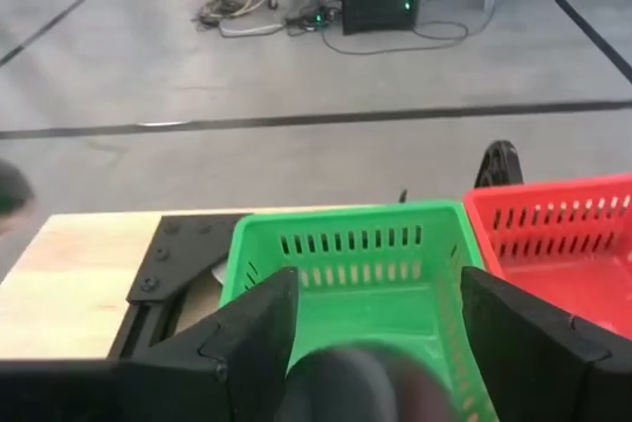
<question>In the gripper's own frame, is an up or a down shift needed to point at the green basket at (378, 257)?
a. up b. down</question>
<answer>b.</answer>
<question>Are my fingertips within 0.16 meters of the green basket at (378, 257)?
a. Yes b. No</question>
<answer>a.</answer>
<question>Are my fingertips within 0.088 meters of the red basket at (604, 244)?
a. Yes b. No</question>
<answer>b.</answer>
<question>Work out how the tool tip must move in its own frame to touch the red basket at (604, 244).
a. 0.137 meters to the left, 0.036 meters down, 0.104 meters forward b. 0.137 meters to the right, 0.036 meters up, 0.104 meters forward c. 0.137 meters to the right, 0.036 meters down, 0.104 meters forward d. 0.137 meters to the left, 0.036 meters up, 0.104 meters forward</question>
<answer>c.</answer>
